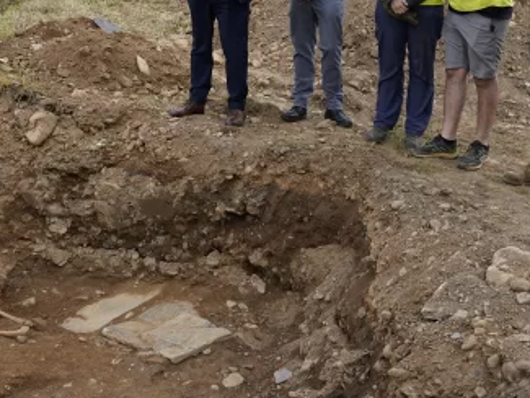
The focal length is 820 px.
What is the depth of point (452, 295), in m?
3.373
